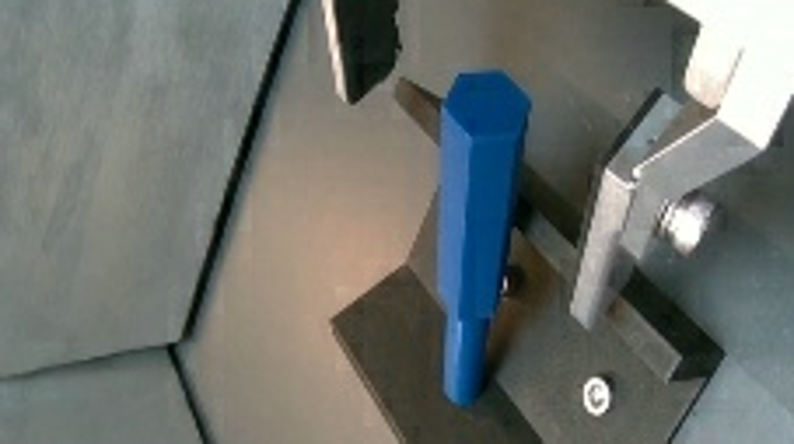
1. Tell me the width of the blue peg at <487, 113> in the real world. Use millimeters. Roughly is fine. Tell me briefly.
roughly 21mm
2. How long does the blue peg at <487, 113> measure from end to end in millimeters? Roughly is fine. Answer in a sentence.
It's about 94mm long.
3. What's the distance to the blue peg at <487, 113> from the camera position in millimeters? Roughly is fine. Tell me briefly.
Depth: 134mm.
